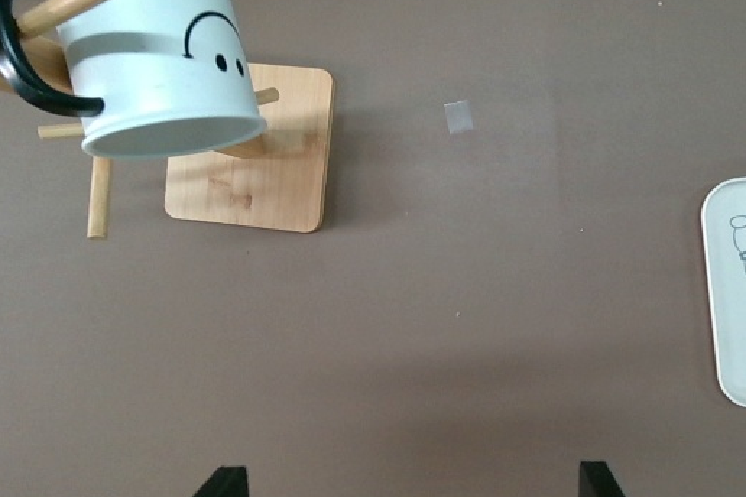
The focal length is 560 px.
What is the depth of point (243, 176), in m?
0.556
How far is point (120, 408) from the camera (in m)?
0.587
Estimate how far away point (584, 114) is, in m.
0.537
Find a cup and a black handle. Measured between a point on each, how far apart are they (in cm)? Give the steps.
Cup: pixel (156, 64), depth ≈ 25.5 cm
Black handle: pixel (9, 70), depth ≈ 23.2 cm
Offset in the image plane ≈ 5.0 cm
Depth offset = 25.5 - 23.2 = 2.3 cm
Total distance = sqrt(offset in the image plane^2 + depth offset^2) = sqrt(5.0^2 + 2.3^2) = 5.5 cm
